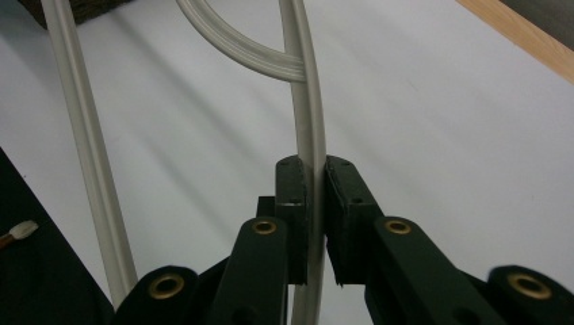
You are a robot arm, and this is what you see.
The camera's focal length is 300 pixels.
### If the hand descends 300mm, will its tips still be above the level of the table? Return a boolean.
False.

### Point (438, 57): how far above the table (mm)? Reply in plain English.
It's 0mm up.

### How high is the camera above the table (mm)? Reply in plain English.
The camera is at 237mm.

